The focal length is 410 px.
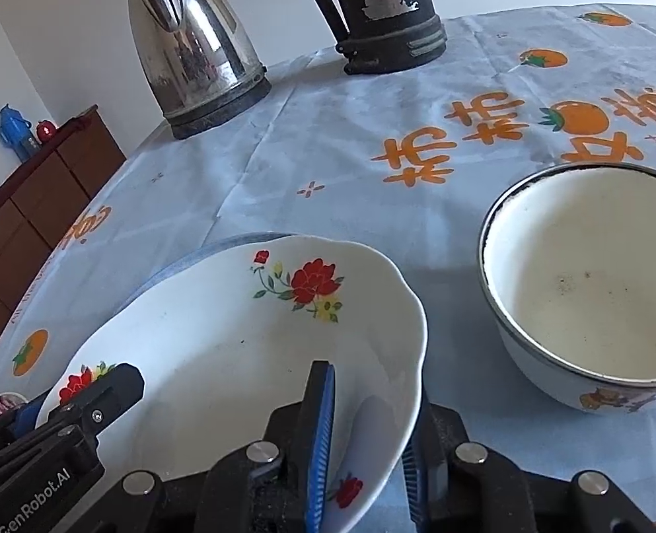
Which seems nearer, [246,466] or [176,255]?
[246,466]

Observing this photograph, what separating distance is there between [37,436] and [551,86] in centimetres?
41.5

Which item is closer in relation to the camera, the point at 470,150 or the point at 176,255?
the point at 470,150

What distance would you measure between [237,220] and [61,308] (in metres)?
0.200

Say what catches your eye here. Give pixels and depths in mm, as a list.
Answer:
- white enamel bowl (619, 277): 151 mm

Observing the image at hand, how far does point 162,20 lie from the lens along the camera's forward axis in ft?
1.359

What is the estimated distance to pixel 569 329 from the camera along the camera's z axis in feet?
0.492

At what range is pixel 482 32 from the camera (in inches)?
18.13

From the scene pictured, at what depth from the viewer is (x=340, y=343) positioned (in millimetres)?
151

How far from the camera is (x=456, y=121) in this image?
298mm

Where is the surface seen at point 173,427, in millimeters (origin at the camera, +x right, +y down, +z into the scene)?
(-71, 72, 164)

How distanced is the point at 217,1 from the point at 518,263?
1.689 feet

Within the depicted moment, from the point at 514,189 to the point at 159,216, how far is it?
32.0 centimetres

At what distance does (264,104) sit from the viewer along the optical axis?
49.8 centimetres

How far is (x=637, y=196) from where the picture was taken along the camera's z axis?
134mm

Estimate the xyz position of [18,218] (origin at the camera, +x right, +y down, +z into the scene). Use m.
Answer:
(-1.516, -0.234, 1.548)

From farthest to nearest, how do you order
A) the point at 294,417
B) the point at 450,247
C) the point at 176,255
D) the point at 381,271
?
1. the point at 176,255
2. the point at 450,247
3. the point at 381,271
4. the point at 294,417

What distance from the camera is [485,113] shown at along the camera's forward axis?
29.4 cm
